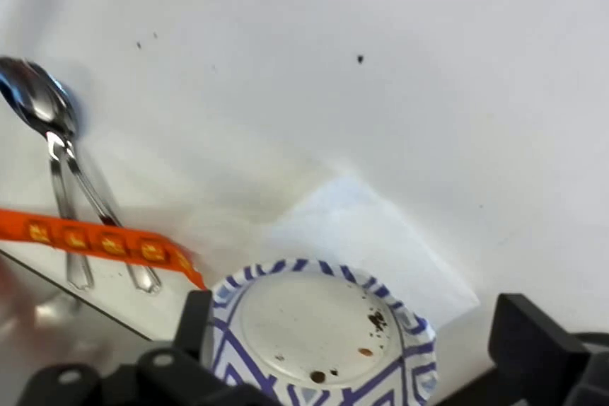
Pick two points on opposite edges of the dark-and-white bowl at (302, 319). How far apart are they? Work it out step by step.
Real span: about 14.7 cm
Opposite edges: (215, 287), (431, 394)
Span in pixels = sqrt((431 - 215)^2 + (394 - 287)^2) = 241 px
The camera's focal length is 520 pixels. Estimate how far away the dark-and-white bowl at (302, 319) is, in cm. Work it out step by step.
Distance from the camera = focal length * real span / span in pixels = 520 * 14.7 / 241 = 31.7 cm
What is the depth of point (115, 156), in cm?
31.3
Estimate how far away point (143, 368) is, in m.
0.112
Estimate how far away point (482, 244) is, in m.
0.297
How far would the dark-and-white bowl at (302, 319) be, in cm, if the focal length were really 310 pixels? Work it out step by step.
Distance from the camera = focal length * real span / span in pixels = 310 * 14.7 / 241 = 18.9 cm
